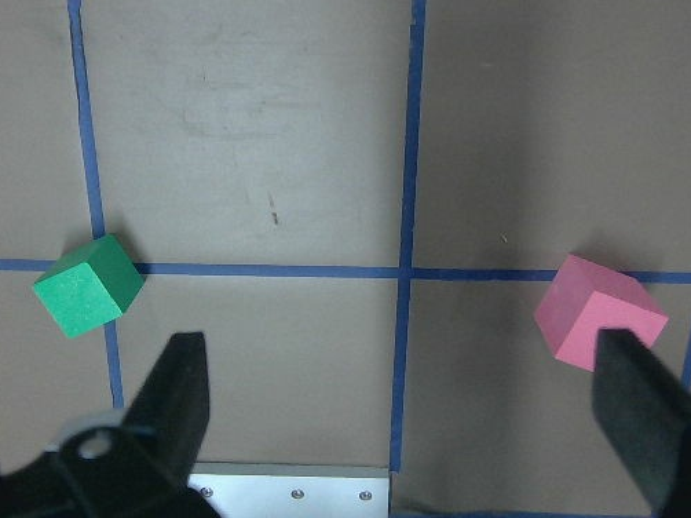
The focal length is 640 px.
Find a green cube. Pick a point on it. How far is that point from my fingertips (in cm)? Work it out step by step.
Where the fingertips would meet: at (400, 341), depth: about 15.9 cm
Green cube: at (90, 287), depth: about 45.5 cm
Forward = object depth - fingertip depth = 45.5 - 15.9 = 29.6 cm
Right of the fingertips: about -19.8 cm
Down from the fingertips: about 3.3 cm
Straight-line distance = sqrt(forward^2 + right^2 + down^2) = sqrt(29.6^2 + (-19.8)^2 + 3.3^2) = 35.8 cm
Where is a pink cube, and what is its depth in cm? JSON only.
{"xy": [588, 298], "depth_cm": 44.9}
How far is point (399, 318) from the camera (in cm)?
52.0
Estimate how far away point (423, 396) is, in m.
0.54
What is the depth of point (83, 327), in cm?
46.5
